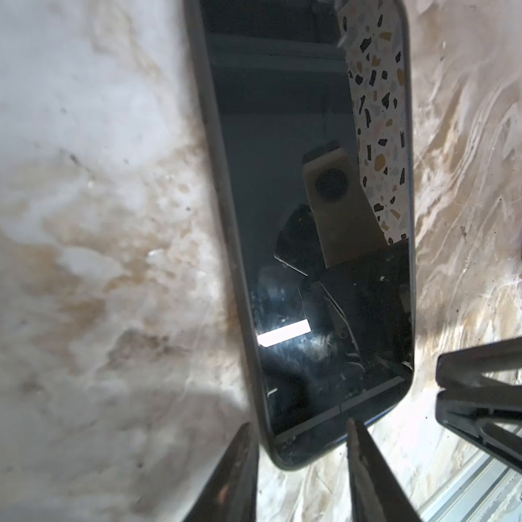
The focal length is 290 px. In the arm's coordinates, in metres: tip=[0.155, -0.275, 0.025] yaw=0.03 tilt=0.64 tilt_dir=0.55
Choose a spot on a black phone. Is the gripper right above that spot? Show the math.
Black phone: at (302, 77)
Where the gripper would land: (279, 419)
Gap right in the image ≈ 0.011 m
Gap up in the image ≈ 0.110 m
Image right, in the arm's axes = (cos(yaw), sin(yaw)) = (cos(0.03), sin(0.03)) = (1.000, 0.030)
Image up, in the arm's axes = (-sin(yaw), cos(yaw)) = (-0.030, 1.000)
Move = gap right × image right + gap up × image up = 0.011 × (1.000, 0.030) + 0.110 × (-0.030, 1.000) = (0.008, 0.110) m
Target = tip + move = (0.155, -0.275) + (0.008, 0.110) = (0.163, -0.165) m
Length of the move = √(0.008² + 0.110²) = 0.110 m
Lined up (within 0.02 m)? 0.110 ≥ 0.02, so no
